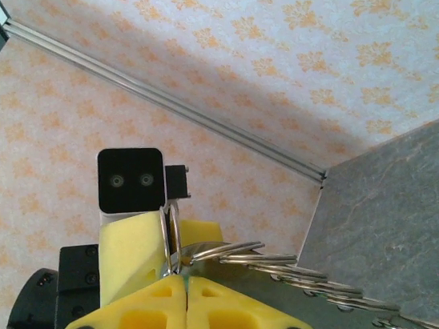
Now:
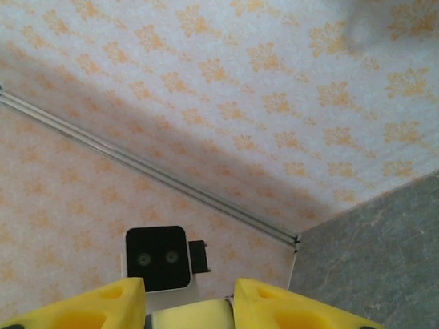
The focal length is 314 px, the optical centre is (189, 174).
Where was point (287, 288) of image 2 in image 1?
[309, 226]
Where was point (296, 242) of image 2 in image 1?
[323, 178]
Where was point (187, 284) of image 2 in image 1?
moved
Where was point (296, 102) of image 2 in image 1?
[323, 11]
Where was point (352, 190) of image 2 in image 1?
[388, 121]
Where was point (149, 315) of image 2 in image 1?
moved
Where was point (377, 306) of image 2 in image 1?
[400, 247]
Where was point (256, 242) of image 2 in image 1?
[280, 177]
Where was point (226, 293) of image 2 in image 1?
[245, 227]
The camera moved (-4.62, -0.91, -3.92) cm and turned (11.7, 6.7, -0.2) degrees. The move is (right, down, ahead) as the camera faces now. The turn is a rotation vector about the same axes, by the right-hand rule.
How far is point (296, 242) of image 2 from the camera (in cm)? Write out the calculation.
In image 1: (323, 178)
Lens distortion: small
With the camera's turn undone = (323, 178) rotated by (-11.7, -6.7, 0.2) degrees = (284, 242)
Shift in x = 284 − 296 = -12 px
Pixels from centre = 284 − 189 = 95 px
Depth = (focal length × move right − pixels from centre × move ahead) / shift = (314 × (-4.62) − 95 × (-3.92)) / (-12) = (-1450.68 − (-372.4)) / (-12) = -1078.28 / (-12) = 89.9 cm
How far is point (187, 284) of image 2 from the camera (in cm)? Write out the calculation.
In image 1: it moved, so can't triangulate
Estimated depth ≈ 19.7 cm
